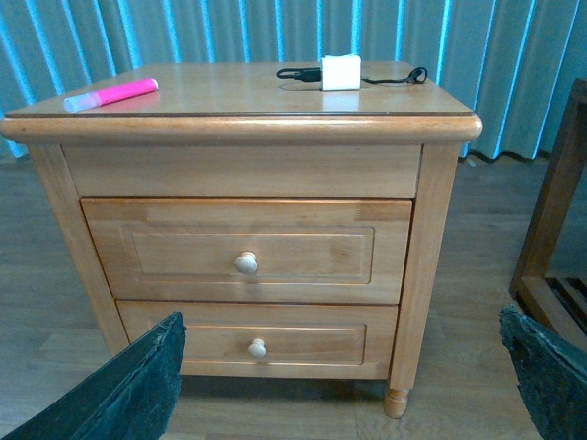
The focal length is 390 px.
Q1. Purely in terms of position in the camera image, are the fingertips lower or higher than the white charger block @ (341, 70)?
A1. lower

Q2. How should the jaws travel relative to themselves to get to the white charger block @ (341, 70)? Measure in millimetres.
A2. 32 millimeters right / 5 millimeters up / 419 millimeters forward

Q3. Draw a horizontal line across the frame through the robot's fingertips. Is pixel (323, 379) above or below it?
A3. below

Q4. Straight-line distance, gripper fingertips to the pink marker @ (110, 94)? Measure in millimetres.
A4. 435 millimeters

